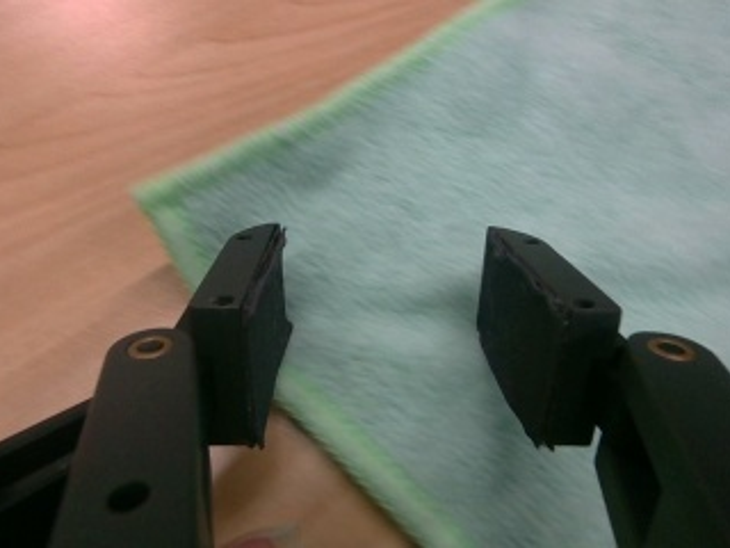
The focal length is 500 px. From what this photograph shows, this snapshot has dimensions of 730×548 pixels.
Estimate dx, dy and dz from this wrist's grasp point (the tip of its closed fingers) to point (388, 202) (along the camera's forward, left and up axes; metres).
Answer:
(0.006, -0.004, 0.012)

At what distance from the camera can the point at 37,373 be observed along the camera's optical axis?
9.9 cm

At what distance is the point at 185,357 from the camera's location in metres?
0.07

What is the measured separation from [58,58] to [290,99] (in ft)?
0.21

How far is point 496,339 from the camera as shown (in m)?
0.09

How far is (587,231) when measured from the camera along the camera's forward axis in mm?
117

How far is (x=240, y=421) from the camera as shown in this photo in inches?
2.96

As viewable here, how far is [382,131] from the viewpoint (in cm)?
12.5

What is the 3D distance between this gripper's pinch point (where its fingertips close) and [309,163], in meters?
0.03

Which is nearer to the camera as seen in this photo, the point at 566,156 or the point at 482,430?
the point at 482,430

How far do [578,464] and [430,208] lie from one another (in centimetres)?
6.0

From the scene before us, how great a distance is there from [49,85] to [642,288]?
0.16 m

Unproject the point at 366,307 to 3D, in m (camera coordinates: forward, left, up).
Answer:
(0.101, 0.000, -0.007)

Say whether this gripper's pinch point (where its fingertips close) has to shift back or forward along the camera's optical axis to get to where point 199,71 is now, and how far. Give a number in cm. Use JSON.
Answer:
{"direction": "forward", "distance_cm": 2.9}

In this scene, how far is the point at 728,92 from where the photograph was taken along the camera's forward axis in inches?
6.23

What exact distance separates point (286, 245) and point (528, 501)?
0.220 ft

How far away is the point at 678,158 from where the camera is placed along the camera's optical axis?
0.455 ft

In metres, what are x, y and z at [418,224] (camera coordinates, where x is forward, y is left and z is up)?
(0.111, -0.012, 0.011)

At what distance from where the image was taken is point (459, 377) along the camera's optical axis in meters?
0.10

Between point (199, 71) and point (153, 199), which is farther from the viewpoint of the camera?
point (199, 71)

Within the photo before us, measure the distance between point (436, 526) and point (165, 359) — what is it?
0.05 m

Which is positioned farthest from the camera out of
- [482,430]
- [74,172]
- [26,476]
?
[74,172]

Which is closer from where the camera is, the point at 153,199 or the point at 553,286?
the point at 553,286

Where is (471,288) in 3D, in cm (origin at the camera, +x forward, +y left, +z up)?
(10.5, -2.2, -0.3)

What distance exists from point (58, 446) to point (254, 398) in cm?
2.6

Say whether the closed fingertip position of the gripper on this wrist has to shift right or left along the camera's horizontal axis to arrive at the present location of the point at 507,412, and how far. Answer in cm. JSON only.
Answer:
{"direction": "right", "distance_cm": 2.5}

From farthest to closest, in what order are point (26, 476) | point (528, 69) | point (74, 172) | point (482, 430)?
point (528, 69)
point (74, 172)
point (482, 430)
point (26, 476)
